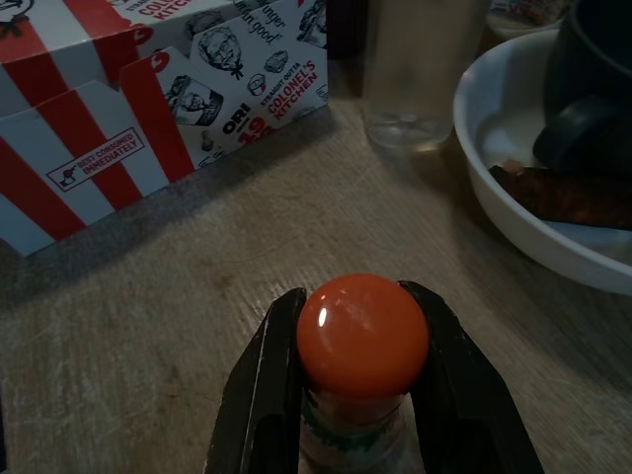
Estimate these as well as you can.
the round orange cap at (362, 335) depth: 7 cm
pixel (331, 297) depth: 8 cm
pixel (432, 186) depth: 25 cm
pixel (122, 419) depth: 17 cm
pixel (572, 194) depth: 20 cm
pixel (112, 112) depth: 20 cm
